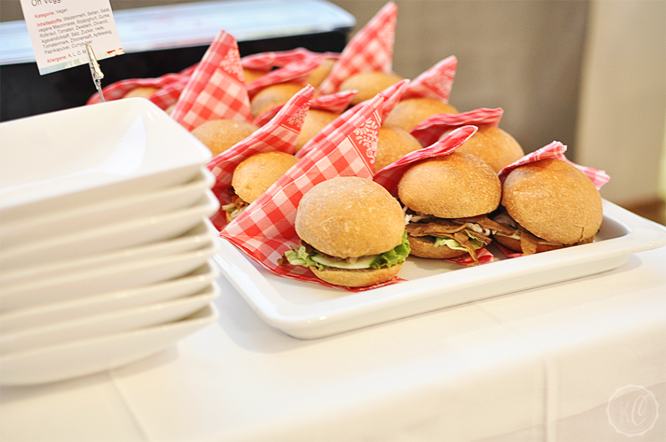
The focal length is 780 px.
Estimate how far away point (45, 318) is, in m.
0.402
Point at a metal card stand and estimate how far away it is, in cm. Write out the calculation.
Location: (95, 71)
Edges: (88, 43), (103, 102)
Size in the image = sqrt((103 - 88)^2 + (102 - 43)^2) = 61 px
Physical size ≈ 4.4 cm
Depth = focal length * physical size / size in the image = 780 * 4.4 / 61 = 56.3 cm
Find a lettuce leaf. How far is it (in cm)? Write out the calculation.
Location: (456, 244)
Edges: (435, 242), (484, 243)
Size in the image = sqrt((484 - 435)^2 + (243 - 242)^2) = 49 px
Physical size ≈ 3.4 cm
Depth = focal length * physical size / size in the image = 780 * 3.4 / 49 = 54.1 cm
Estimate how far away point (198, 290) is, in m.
0.428
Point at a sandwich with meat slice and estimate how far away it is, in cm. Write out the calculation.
Location: (449, 205)
Edges: (440, 257), (460, 153)
Size in the image = sqrt((460 - 440)^2 + (257 - 153)^2) = 106 px
Physical size ≈ 7.5 cm
Depth = focal length * physical size / size in the image = 780 * 7.5 / 106 = 55.2 cm
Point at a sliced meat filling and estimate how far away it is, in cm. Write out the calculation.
Location: (456, 229)
Edges: (405, 227), (505, 229)
Size in the image = sqrt((505 - 405)^2 + (229 - 227)^2) = 100 px
Physical size ≈ 7.0 cm
Depth = focal length * physical size / size in the image = 780 * 7.0 / 100 = 54.6 cm
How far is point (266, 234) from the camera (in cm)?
55.6
